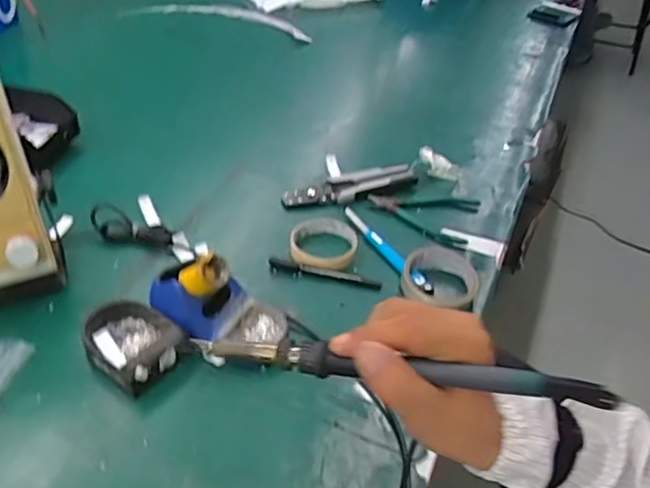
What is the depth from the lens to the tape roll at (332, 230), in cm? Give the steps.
Edges: (289, 243), (358, 243)
Physical size parallel to the image plane: about 8.8 cm
Size in the image = 358 - 289 = 69 px
Focal length: about 580 px
Distance = focal length * physical size / size in the image = 580 * 8.8 / 69 = 74.0 cm
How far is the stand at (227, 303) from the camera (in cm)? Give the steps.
Edges: (184, 262), (273, 344)
Physical size parallel to the image plane: about 12.6 cm
Size in the image = sqrt((273 - 184)^2 + (344 - 262)^2) = 121 px
Distance = focal length * physical size / size in the image = 580 * 12.6 / 121 = 60.4 cm
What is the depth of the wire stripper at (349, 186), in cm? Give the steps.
Edges: (281, 204), (413, 170)
Physical size parallel to the image plane: about 19.7 cm
Size in the image = sqrt((413 - 281)^2 + (204 - 170)^2) = 136 px
Distance = focal length * physical size / size in the image = 580 * 19.7 / 136 = 84.0 cm
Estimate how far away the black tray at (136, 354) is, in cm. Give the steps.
Edges: (94, 310), (172, 370)
Physical size parallel to the image plane: about 9.9 cm
Size in the image = sqrt((172 - 94)^2 + (370 - 310)^2) = 98 px
Distance = focal length * physical size / size in the image = 580 * 9.9 / 98 = 58.6 cm
